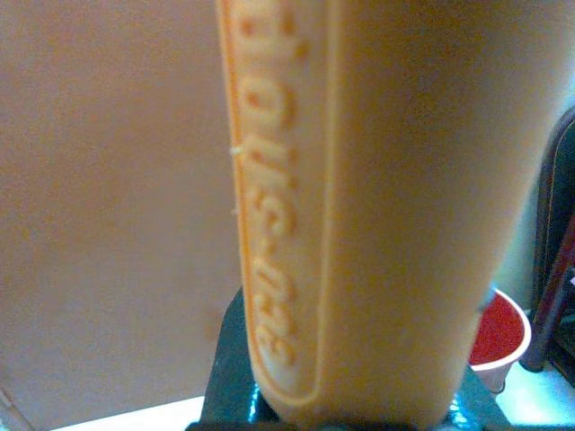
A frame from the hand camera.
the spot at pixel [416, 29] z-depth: 0.041 m
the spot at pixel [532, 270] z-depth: 0.850 m
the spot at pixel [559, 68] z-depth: 0.044 m
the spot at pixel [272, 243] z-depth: 0.060 m
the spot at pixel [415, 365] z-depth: 0.060 m
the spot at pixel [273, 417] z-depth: 0.070 m
